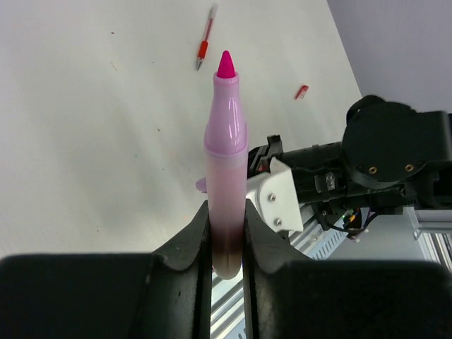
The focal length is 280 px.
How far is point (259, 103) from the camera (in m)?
0.49
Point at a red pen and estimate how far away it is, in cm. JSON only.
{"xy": [203, 49], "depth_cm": 42.8}
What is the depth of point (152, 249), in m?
0.35
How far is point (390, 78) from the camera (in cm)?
70.0
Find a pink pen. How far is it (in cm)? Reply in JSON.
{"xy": [227, 132], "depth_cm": 8.3}
